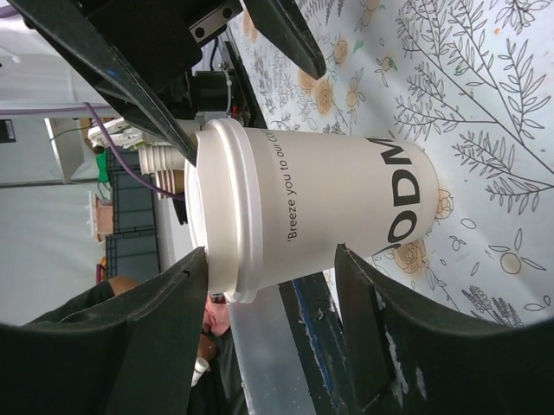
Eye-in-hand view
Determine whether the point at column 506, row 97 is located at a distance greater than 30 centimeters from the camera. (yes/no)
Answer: no
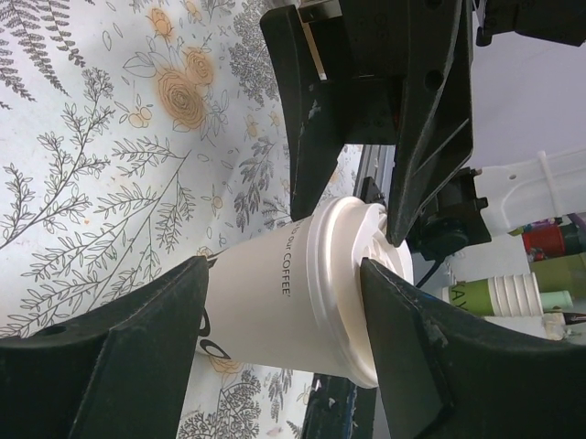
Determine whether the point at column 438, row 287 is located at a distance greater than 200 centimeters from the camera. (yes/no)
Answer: no
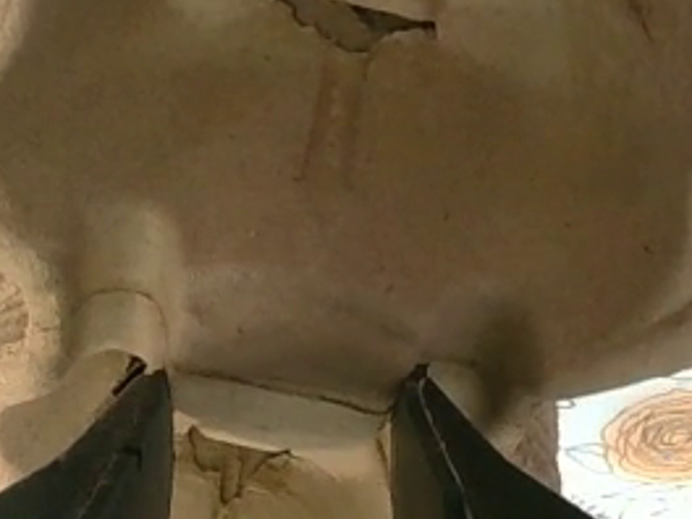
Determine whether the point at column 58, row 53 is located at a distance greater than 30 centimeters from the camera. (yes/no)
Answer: no
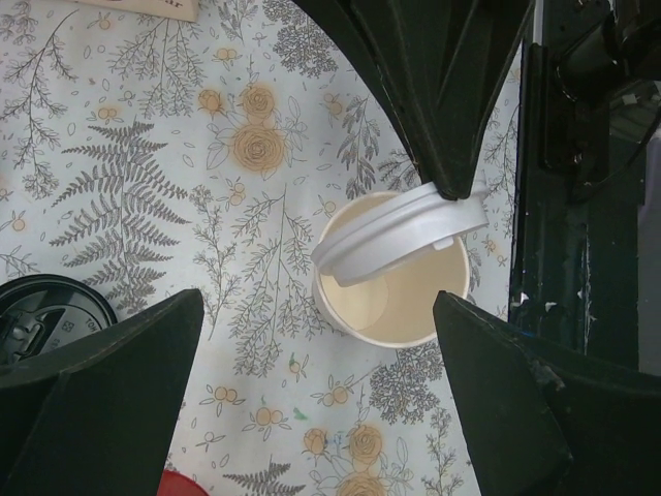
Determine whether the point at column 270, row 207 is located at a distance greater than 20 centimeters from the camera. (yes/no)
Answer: yes
